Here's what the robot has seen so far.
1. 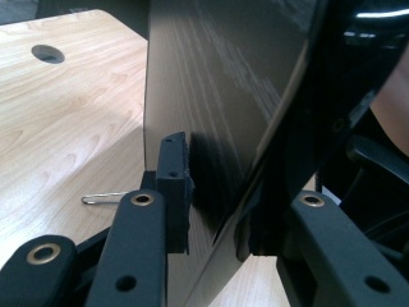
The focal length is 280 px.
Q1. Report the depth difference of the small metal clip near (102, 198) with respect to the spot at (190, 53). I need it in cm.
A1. Around 18.6 cm

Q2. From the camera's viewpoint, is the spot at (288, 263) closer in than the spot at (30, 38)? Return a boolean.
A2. True

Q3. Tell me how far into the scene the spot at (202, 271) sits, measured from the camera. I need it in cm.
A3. Around 9.4 cm

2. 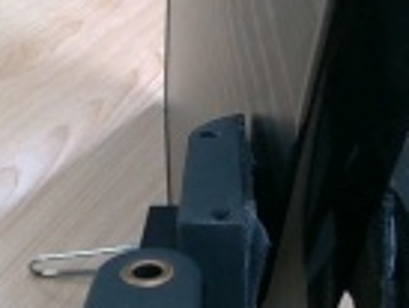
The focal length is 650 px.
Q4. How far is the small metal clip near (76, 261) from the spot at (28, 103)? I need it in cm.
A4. Around 11.7 cm

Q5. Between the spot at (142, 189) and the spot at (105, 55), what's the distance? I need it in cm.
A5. Around 12.1 cm

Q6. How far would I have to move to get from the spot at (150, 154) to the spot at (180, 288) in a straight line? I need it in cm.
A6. Around 34.1 cm

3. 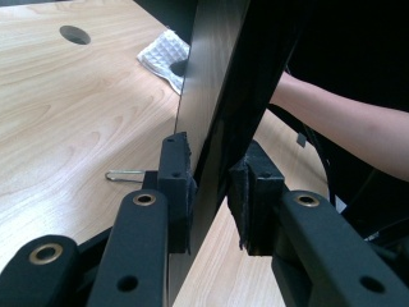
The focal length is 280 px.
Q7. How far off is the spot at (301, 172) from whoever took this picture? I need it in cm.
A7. Around 53.8 cm

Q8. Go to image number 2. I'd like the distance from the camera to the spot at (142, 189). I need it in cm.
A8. Around 39.0 cm

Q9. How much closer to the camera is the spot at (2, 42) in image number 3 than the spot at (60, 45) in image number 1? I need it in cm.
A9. 11.2 cm

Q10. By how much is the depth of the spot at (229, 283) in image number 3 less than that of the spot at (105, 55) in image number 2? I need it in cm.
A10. 15.9 cm

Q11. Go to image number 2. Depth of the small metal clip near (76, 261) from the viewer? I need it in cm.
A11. Around 33.7 cm

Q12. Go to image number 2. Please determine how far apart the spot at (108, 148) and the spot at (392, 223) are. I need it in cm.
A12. Around 33.2 cm

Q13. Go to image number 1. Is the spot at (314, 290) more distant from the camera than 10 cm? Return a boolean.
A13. False

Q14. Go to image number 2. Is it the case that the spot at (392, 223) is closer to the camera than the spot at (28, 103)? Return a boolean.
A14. True

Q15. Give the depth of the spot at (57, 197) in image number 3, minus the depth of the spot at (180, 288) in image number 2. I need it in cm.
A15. 18.5 cm

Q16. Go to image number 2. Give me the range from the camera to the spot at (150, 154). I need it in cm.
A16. Around 41.2 cm

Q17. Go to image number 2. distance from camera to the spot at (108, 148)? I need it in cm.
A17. Around 40.2 cm

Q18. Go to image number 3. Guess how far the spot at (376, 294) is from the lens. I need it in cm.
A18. Around 4.9 cm

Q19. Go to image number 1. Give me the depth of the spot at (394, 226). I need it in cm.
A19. Around 52.0 cm

